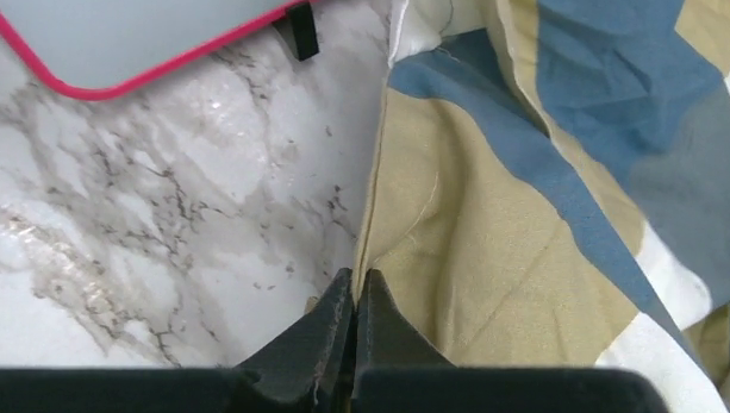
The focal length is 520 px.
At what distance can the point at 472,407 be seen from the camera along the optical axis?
0.032 meters

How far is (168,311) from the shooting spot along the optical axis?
0.915 feet

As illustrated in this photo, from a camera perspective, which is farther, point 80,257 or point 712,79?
point 712,79

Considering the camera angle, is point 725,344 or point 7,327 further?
point 725,344

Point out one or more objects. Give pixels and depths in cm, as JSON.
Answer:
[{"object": "pillowcase", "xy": [591, 104], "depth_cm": 29.2}]

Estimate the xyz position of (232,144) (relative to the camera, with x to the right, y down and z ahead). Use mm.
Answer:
(-72, -34, 287)

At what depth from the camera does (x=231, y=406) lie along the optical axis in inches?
1.33

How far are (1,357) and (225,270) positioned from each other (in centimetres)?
11.4

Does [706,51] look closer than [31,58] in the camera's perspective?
No

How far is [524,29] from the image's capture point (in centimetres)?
26.6

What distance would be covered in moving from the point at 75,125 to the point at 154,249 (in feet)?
0.242

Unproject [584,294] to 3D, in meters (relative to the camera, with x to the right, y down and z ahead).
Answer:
(0.097, 0.039, 0.222)

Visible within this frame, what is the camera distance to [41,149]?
26.3cm

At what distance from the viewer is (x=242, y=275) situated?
28.8 centimetres

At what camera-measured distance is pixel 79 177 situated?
0.878ft

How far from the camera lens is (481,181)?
0.702 ft

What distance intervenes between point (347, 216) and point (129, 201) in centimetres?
11.7

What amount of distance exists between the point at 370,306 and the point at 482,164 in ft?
0.406
